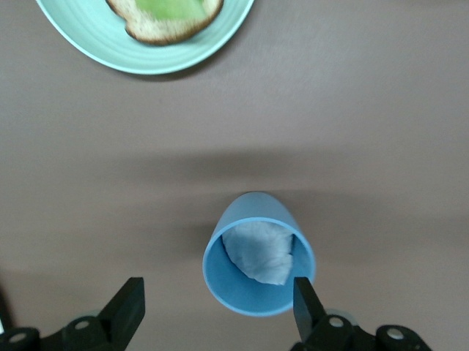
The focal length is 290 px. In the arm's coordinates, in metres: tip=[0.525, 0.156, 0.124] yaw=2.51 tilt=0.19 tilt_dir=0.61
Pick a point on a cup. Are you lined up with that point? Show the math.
Cup: at (250, 297)
Where the gripper would land: (234, 204)
Gap right in the image ≈ 0.017 m
Gap up in the image ≈ -0.047 m
Image right, in the arm's axes = (cos(yaw), sin(yaw)) = (cos(2.51), sin(2.51)) = (-0.807, 0.590)
Image up, in the arm's axes = (-sin(yaw), cos(yaw)) = (-0.590, -0.807)
Move = gap right · image right + gap up · image up = 0.017 · (-0.807, 0.590) + (-0.047) · (-0.590, -0.807) = (0.014, 0.048) m
Goal = tip + move = (0.525, 0.156) + (0.014, 0.048) = (0.539, 0.204) m
Length of the move = √(0.014² + 0.048²) = 0.050 m
Lined up (within 0.02 m)? 0.050 ≥ 0.02, so no
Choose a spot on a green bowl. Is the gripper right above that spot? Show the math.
Green bowl: at (86, 22)
Where the gripper would land: (234, 204)
Gap right in the image ≈ -0.125 m
Gap up in the image ≈ 0.174 m
Image right, in the arm's axes = (cos(yaw), sin(yaw)) = (cos(2.51), sin(2.51)) = (-0.807, 0.590)
Image up, in the arm's axes = (-sin(yaw), cos(yaw)) = (-0.590, -0.807)
Move = gap right · image right + gap up · image up = -0.125 · (-0.807, 0.590) + 0.174 · (-0.590, -0.807) = (-0.002, -0.214) m
Goal = tip + move = (0.525, 0.156) + (-0.002, -0.214) = (0.523, -0.058) m
Length of the move = √((-0.002)² + (-0.214)²) = 0.214 m
Lined up (within 0.02 m)? 0.214 ≥ 0.02, so no
